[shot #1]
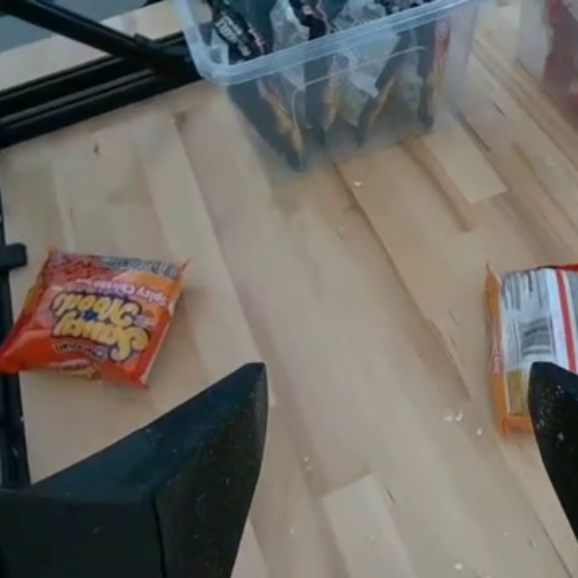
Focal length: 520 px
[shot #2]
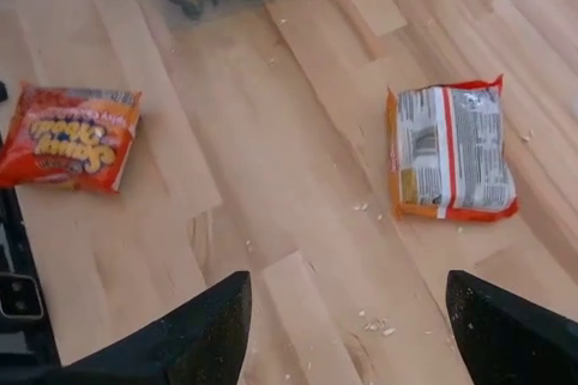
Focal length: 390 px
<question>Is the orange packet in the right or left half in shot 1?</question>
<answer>Left.</answer>
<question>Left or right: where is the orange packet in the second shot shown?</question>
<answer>Right.</answer>
